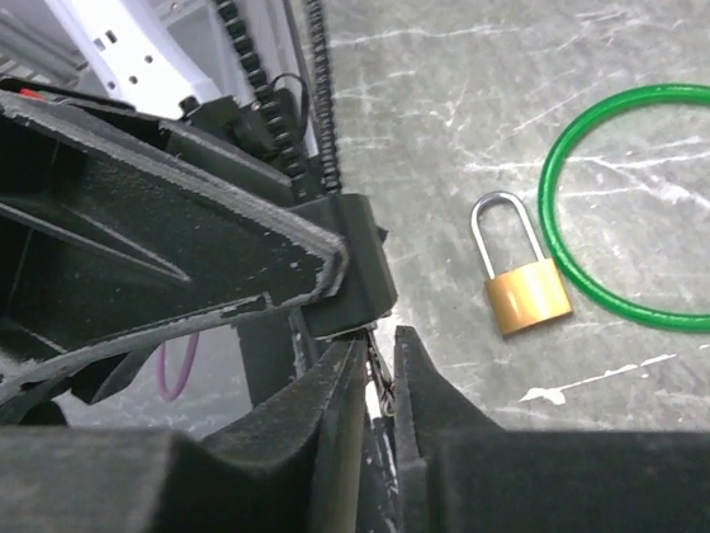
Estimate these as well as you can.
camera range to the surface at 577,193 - 42.3 centimeters
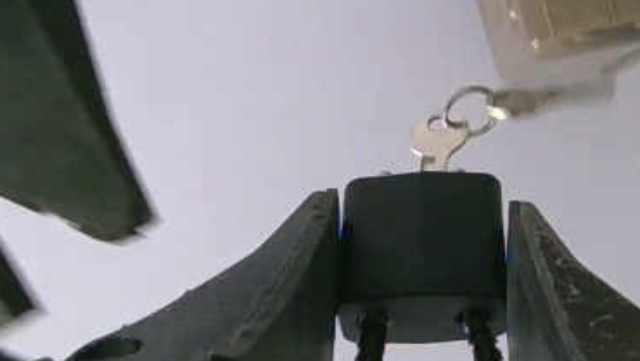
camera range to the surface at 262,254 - 11.1 centimeters
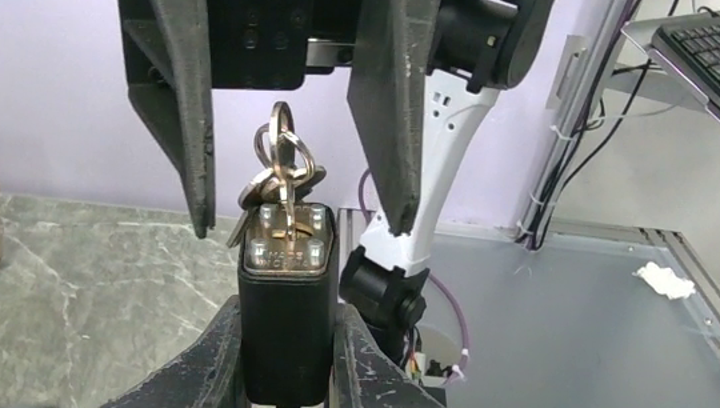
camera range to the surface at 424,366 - 66.6 centimeters
